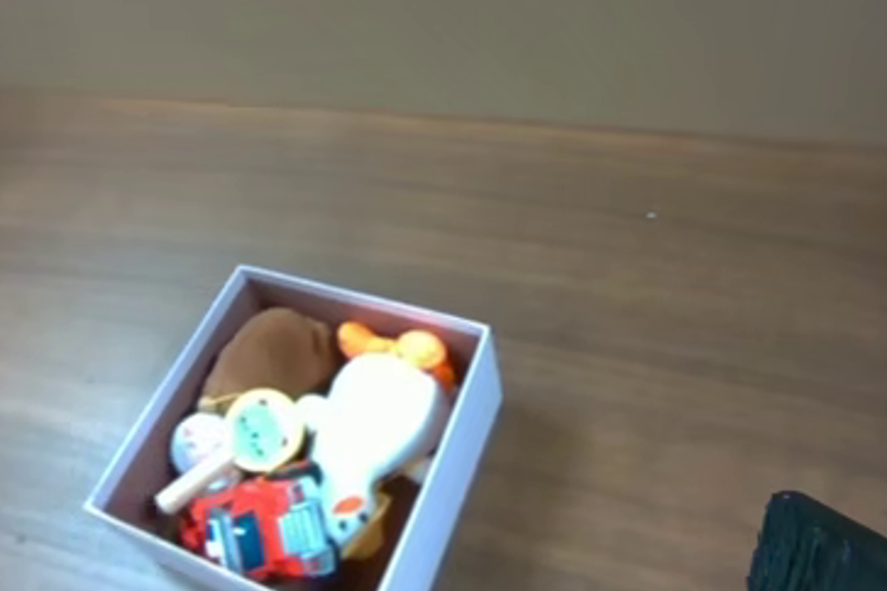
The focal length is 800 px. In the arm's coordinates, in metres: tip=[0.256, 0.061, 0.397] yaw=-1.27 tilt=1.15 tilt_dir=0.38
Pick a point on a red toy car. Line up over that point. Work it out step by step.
Red toy car: at (257, 523)
Spot straight below the gripper: below the image
Error right in the image: about -0.135 m
Error up in the image: about 0.133 m
Image right, in the arm's axes = (cos(yaw), sin(yaw)) = (cos(-1.27), sin(-1.27)) = (0.296, -0.955)
Image up, in the arm's axes = (-sin(yaw), cos(yaw)) = (0.955, 0.296)
Move = error right * image right + error up * image up = -0.135 * (0.296, -0.955) + 0.133 * (0.955, 0.296) = (0.087, 0.168) m
Target = tip + move = (0.256, 0.061) + (0.087, 0.168) = (0.343, 0.229) m
Distance to move = sqrt(0.087^2 + 0.168^2) = 0.189 m
Lined up before moving (within 0.02 m)? 0.189 >= 0.02, so no
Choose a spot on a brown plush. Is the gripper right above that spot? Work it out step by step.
Brown plush: at (279, 355)
Spot straight below the gripper: below the image
Error right in the image: about -0.134 m
Error up in the image: about 0.247 m
Image right, in the arm's axes = (cos(yaw), sin(yaw)) = (cos(-1.27), sin(-1.27)) = (0.296, -0.955)
Image up, in the arm's axes = (-sin(yaw), cos(yaw)) = (0.955, 0.296)
Move = error right * image right + error up * image up = -0.134 * (0.296, -0.955) + 0.247 * (0.955, 0.296) = (0.196, 0.201) m
Target = tip + move = (0.256, 0.061) + (0.196, 0.201) = (0.452, 0.262) m
Distance to move = sqrt(0.196^2 + 0.201^2) = 0.281 m
Lined up (within 0.02 m)? 0.281 >= 0.02, so no
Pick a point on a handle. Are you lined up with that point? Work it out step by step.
Handle: at (186, 487)
Spot straight below the gripper: below the image
Error right in the image: about -0.188 m
Error up in the image: about 0.164 m
Image right, in the arm's axes = (cos(yaw), sin(yaw)) = (cos(-1.27), sin(-1.27)) = (0.296, -0.955)
Image up, in the arm's axes = (-sin(yaw), cos(yaw)) = (0.955, 0.296)
Move = error right * image right + error up * image up = -0.188 * (0.296, -0.955) + 0.164 * (0.955, 0.296) = (0.101, 0.228) m
Target = tip + move = (0.256, 0.061) + (0.101, 0.228) = (0.357, 0.289) m
Distance to move = sqrt(0.101^2 + 0.228^2) = 0.249 m
Lined up (within 0.02 m)? 0.249 >= 0.02, so no
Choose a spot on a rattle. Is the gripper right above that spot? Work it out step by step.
Rattle: at (262, 440)
Spot straight below the gripper: below the image
Error right in the image: about -0.141 m
Error up in the image: about 0.188 m
Image right, in the arm's axes = (cos(yaw), sin(yaw)) = (cos(-1.27), sin(-1.27)) = (0.296, -0.955)
Image up, in the arm's axes = (-sin(yaw), cos(yaw)) = (0.955, 0.296)
Move = error right * image right + error up * image up = -0.141 * (0.296, -0.955) + 0.188 * (0.955, 0.296) = (0.138, 0.190) m
Target = tip + move = (0.256, 0.061) + (0.138, 0.190) = (0.394, 0.251) m
Distance to move = sqrt(0.138^2 + 0.190^2) = 0.235 m
Lined up (within 0.02 m)? 0.235 >= 0.02, so no
